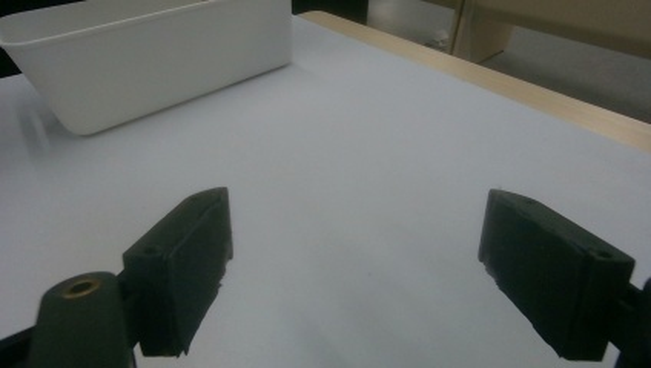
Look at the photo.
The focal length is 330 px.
Would you say the surface at (376, 39) is behind the surface at (610, 94), depth-wise, from the camera's view?
no
Are the camera and the surface at (424, 287) separated by more than 8 centimetres?
yes
depth of the surface at (60, 131)
about 33.2 centimetres
How far into the scene is the surface at (487, 83), counting from the camera?
about 43.0 centimetres
I need to know if the surface at (613, 161) is closer than 10 centimetres to the camera.
no
